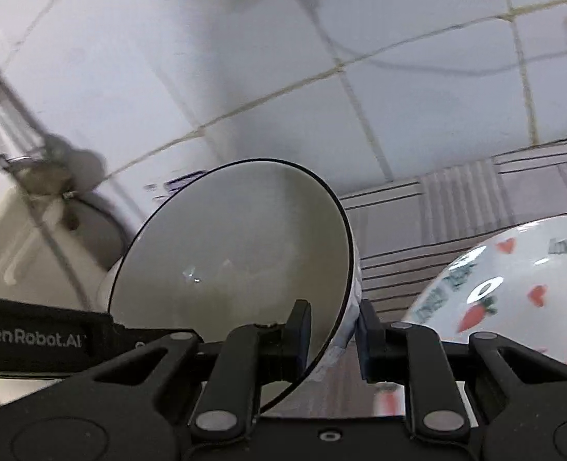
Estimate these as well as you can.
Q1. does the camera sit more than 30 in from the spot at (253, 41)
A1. no

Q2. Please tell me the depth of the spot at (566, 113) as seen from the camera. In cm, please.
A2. 27.7 cm

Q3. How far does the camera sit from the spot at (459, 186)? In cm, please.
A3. 31.4 cm

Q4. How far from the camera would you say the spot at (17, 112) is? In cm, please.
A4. 37.9 cm

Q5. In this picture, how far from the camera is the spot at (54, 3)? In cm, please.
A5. 28.1 cm

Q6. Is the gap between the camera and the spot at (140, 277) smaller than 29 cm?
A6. yes

